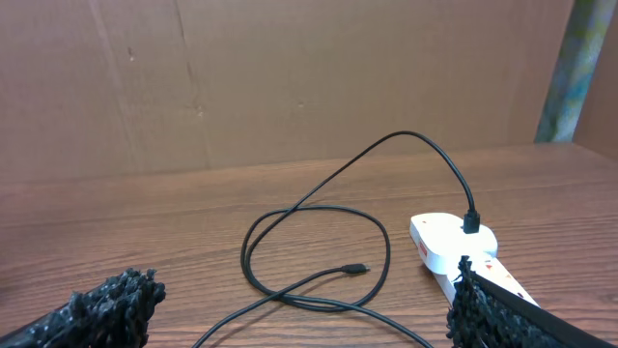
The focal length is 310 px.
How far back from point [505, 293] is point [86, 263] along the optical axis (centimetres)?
That's about 32.3cm.

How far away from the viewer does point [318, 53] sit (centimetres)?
Looks like 55.7cm.

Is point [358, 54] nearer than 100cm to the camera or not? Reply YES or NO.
YES

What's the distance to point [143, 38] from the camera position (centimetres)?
I'd say 54.0cm.

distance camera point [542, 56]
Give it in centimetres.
Roughly 56.8cm from the viewpoint.

